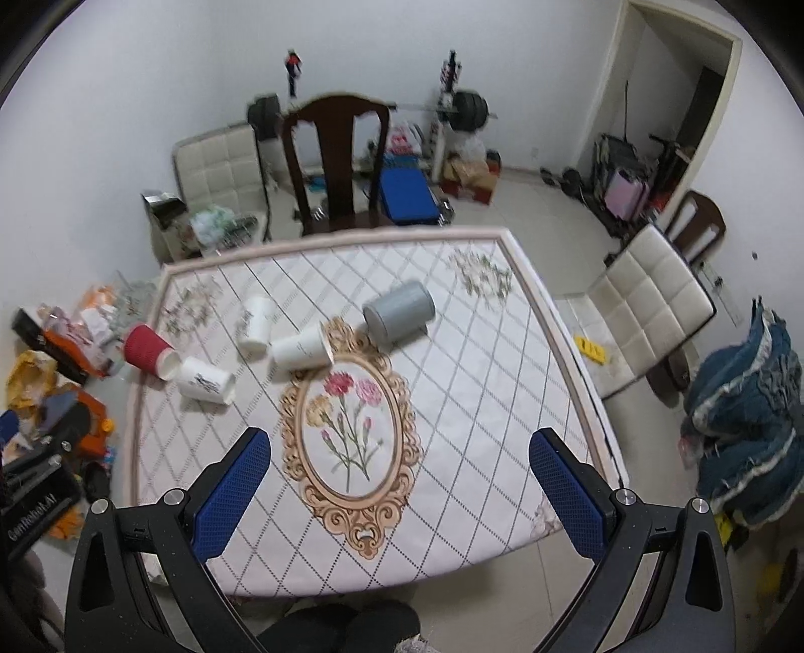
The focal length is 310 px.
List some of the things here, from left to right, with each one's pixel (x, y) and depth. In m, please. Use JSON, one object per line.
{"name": "red paper cup", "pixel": [143, 349], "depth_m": 0.417}
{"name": "white paper cup", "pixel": [168, 363], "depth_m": 0.449}
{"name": "white paper cup", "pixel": [196, 379], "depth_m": 0.409}
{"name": "white cushioned chair", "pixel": [222, 168], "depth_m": 1.012}
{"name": "white paper cup", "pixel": [254, 326], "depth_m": 0.476}
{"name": "white paper cup", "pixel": [310, 348], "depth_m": 0.457}
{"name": "dark wooden chair", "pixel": [333, 116], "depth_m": 0.903}
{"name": "gray cylindrical container", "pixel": [394, 315], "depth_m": 0.487}
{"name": "barbell", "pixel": [468, 111], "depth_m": 1.488}
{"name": "cardboard box", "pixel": [481, 189], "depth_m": 1.948}
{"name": "yellow object", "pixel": [596, 352], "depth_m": 0.916}
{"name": "pink suitcase", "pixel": [626, 195], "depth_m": 1.847}
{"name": "white cushioned chair", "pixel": [649, 301], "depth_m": 0.787}

